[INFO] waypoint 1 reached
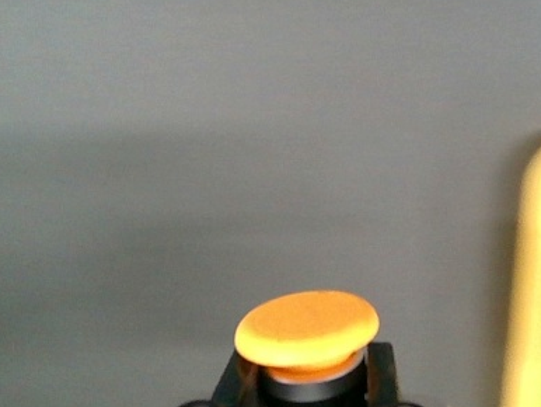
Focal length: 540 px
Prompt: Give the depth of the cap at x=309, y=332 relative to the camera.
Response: Somewhere near 14.5 cm.

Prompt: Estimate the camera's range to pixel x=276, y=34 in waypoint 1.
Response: The depth is 31.5 cm.

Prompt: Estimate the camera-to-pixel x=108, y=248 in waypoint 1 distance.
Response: 37.8 cm.

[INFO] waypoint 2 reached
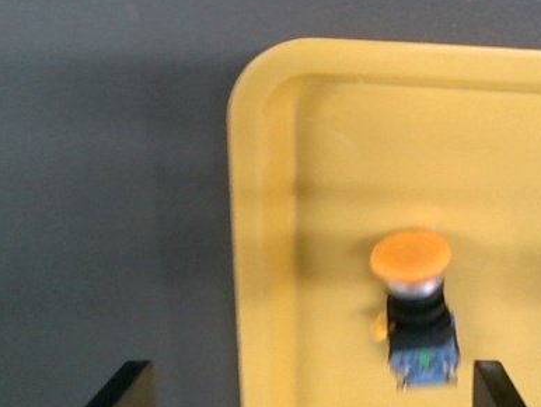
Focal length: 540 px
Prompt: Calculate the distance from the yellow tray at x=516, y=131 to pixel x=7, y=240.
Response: 28.0 cm or so.

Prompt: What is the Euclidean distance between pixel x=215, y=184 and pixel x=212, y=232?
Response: About 2.8 cm.

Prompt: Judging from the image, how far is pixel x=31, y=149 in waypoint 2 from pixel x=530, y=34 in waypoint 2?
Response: It's about 25.3 cm.

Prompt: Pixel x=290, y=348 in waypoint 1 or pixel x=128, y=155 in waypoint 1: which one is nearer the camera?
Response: The closer one is pixel x=290, y=348 in waypoint 1.

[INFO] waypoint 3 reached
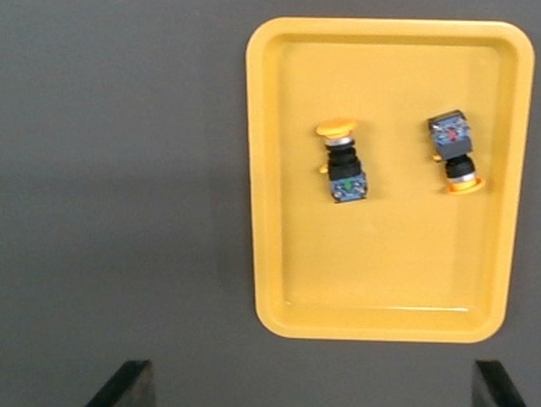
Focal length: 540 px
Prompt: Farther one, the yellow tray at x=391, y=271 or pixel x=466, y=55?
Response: It would be the yellow tray at x=391, y=271.

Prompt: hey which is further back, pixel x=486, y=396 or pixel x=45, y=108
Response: Pixel x=45, y=108 lies farther out.

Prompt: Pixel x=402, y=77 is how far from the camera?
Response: Around 51.9 cm.

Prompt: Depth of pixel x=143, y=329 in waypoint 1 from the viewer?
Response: Depth: 39.4 cm.

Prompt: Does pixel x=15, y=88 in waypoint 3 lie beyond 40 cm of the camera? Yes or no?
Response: yes

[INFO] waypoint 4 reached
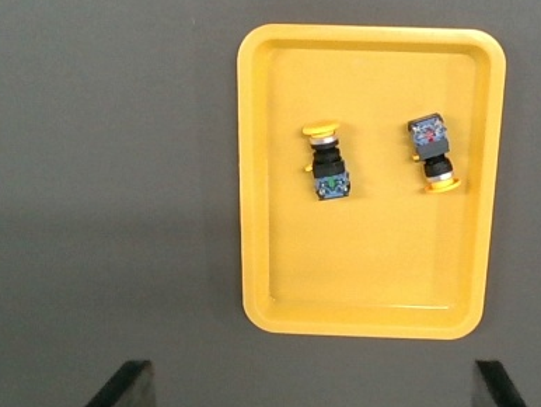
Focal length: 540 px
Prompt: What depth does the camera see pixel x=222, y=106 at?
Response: Maybe 59.1 cm.

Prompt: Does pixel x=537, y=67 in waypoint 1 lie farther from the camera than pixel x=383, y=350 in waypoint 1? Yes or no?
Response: yes

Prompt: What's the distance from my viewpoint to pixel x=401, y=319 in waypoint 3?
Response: About 59.3 cm from the camera.

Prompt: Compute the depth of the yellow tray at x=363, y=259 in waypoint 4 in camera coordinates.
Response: About 61.1 cm.

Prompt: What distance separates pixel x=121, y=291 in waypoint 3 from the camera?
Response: Close to 64.6 cm.

